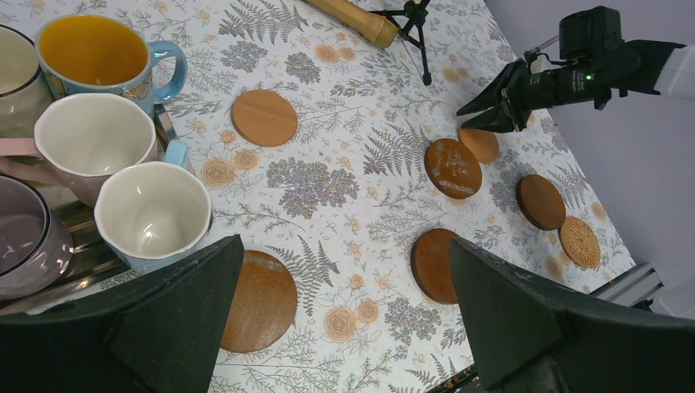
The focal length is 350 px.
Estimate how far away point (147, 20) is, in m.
0.479
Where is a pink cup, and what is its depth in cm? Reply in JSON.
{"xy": [95, 138], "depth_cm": 33.0}
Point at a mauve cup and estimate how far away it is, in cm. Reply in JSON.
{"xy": [20, 270], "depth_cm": 26.5}
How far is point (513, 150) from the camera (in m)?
0.683
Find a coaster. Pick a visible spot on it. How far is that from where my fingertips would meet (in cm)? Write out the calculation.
Where the fingertips would meet: pixel (343, 244), depth ≈ 14.9 cm
Coaster: pixel (264, 303), depth ≈ 38.9 cm
Forward = object depth - fingertip depth = 38.9 - 14.9 = 24.0 cm
Right of the fingertips ≈ -9.2 cm
Down from the fingertips ≈ 9.5 cm
Total distance = sqrt(forward^2 + right^2 + down^2) = sqrt(24.0^2 + (-9.2)^2 + 9.5^2) = 27.4 cm
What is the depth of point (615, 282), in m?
0.652
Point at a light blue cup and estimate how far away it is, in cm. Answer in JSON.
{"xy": [97, 59], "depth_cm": 35.5}
